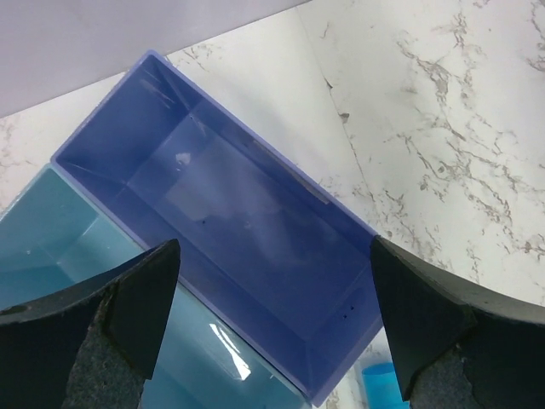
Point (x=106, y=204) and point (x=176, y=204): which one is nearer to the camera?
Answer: point (x=106, y=204)
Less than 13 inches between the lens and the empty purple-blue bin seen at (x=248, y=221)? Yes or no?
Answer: yes
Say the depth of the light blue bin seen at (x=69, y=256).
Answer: 8.9 inches
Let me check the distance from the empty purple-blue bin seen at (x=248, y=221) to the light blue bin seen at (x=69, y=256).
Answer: 4.9 inches
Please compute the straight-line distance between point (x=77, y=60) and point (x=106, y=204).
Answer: 4.7 inches
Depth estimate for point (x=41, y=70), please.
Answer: 8.5 inches
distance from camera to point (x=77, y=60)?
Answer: 8.5 inches
